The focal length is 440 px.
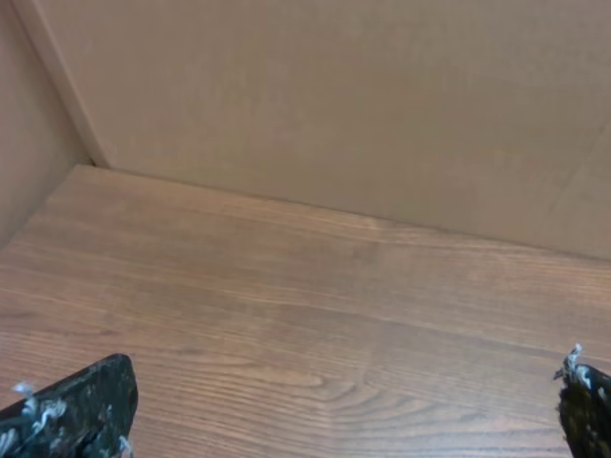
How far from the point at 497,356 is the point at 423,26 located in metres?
0.387

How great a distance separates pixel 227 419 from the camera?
48.2 cm

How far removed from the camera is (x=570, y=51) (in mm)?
402

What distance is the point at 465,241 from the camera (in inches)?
24.50

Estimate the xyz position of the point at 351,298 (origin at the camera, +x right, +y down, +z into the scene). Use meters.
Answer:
(0.061, 0.092, 0.570)

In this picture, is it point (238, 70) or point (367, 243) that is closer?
point (238, 70)

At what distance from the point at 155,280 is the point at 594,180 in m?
0.578

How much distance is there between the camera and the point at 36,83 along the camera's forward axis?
67.0cm

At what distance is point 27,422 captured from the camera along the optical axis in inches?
2.76

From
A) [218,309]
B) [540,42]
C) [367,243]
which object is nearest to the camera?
[540,42]

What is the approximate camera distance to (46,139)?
2.319 ft

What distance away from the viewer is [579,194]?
0.522m

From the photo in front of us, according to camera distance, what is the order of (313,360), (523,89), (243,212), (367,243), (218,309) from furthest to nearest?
(243,212) > (367,243) > (218,309) > (313,360) > (523,89)

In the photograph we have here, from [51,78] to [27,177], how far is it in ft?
0.495

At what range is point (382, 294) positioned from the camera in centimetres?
57.2

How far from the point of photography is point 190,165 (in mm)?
691

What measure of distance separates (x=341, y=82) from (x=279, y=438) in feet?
1.312

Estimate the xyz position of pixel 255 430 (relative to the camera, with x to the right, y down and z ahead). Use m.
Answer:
(-0.052, 0.215, 0.473)

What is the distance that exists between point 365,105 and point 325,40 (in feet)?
0.289

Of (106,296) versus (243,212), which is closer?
(106,296)

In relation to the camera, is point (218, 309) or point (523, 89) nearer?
point (523, 89)

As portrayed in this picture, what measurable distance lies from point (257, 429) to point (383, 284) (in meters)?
0.236

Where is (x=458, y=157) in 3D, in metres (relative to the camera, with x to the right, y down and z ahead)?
(0.195, -0.090, 0.536)
